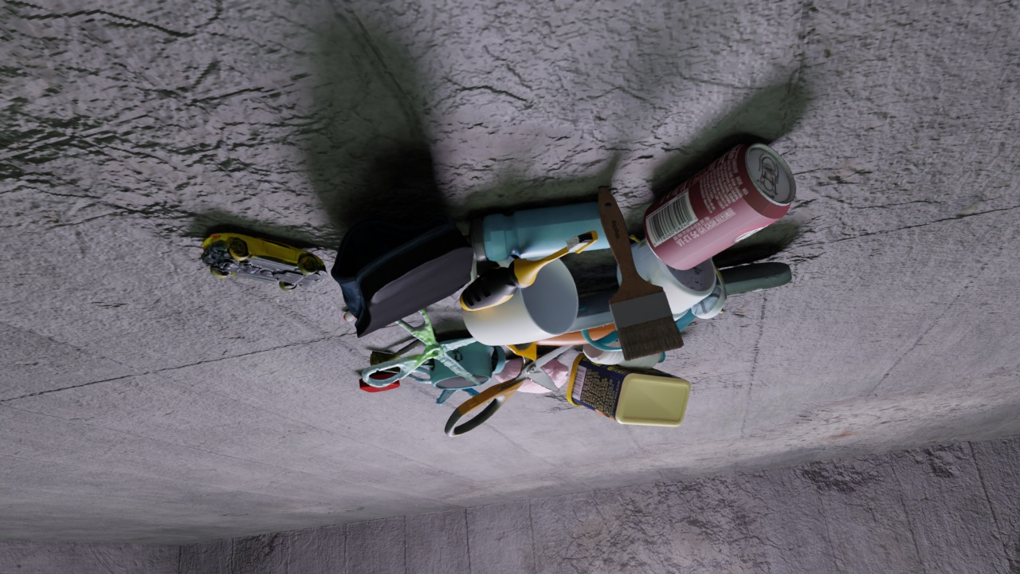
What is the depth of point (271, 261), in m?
0.609
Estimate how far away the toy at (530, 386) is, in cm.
100.5
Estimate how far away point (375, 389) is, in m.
1.017
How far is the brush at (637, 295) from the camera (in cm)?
56.9
